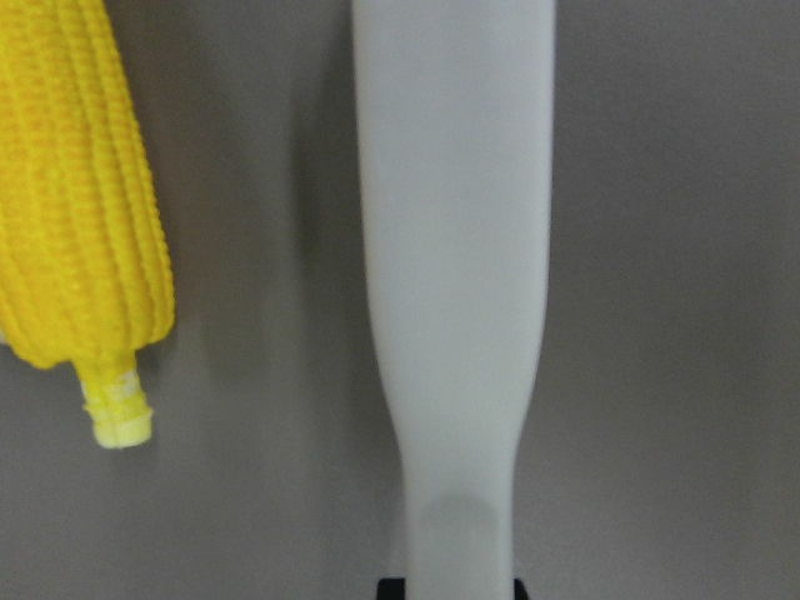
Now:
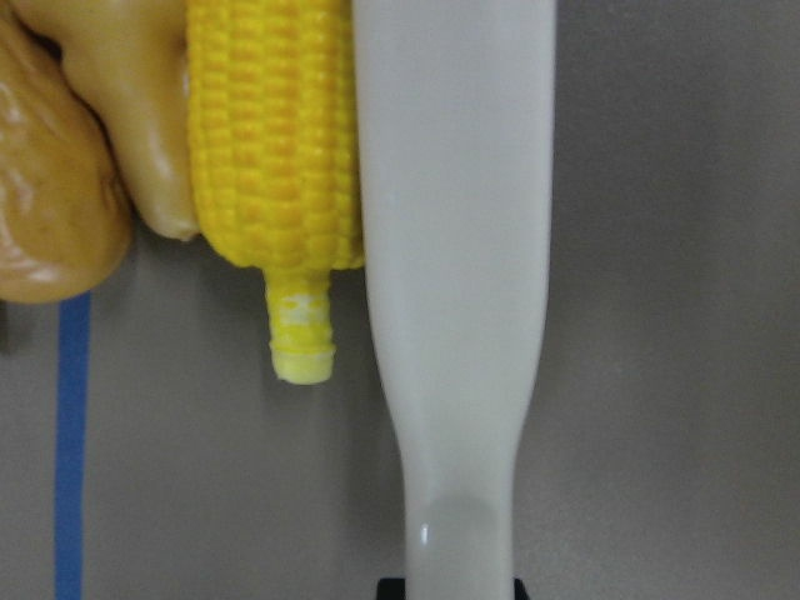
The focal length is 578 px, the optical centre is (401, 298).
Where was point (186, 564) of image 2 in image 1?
out of view
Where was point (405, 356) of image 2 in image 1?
moved
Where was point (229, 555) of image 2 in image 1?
out of view
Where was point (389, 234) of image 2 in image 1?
moved
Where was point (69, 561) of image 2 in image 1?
out of view
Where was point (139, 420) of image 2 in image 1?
out of view
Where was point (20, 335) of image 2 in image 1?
out of view
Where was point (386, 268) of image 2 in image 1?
moved
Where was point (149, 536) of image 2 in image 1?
out of view
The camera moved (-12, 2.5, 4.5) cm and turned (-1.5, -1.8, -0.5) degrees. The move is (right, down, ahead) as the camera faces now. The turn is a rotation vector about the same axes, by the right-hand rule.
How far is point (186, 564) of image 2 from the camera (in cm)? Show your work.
Same point in image 1: out of view, so can't triangulate
Depth ≈ 19.7 cm
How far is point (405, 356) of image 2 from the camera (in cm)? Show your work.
Same point in image 1: it moved, so can't triangulate
Depth ≈ 12.2 cm
